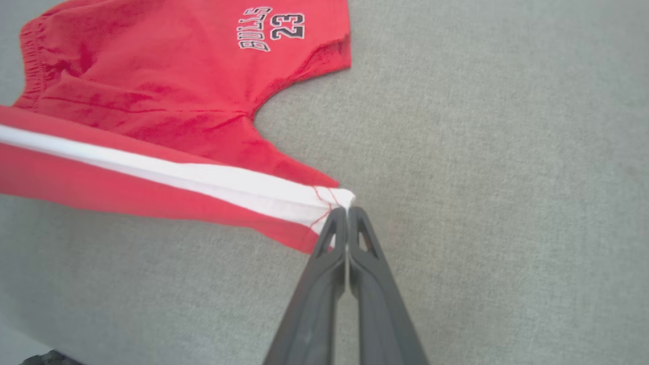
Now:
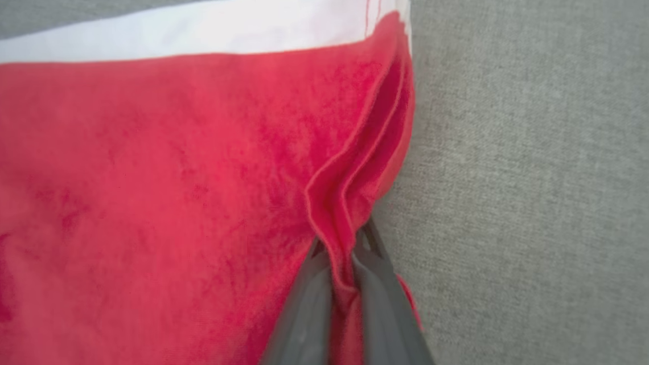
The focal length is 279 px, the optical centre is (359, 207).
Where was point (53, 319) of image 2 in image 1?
[194, 39]
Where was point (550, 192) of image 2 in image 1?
[381, 9]
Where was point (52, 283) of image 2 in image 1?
[195, 30]
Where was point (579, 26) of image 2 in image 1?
out of view
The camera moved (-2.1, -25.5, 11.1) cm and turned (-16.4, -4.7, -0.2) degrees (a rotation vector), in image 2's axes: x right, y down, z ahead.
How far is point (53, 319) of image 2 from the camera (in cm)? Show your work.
Match in image 1: (194, 39)
Lens distortion: too large to triangulate
Depth by eye ≈ 9.2 cm
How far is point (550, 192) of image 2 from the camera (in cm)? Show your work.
Match in image 1: (381, 9)
Lens distortion: small
With the camera's turn undone = (381, 9) rotated by (16.4, 4.7, 0.2) degrees = (416, -151)
Disparity in y = -151 - 192 = -343 px
Pixels from centre = -151 - 207 = -358 px
Depth = (focal length · move down - pixels from centre · move ahead) / disparity = (279 · (-25.5) - (-358) · 11.1) / (-343) = (-7114.5 - (-3973.8)) / (-343) = -3140.7 / (-343) = 9.2 cm
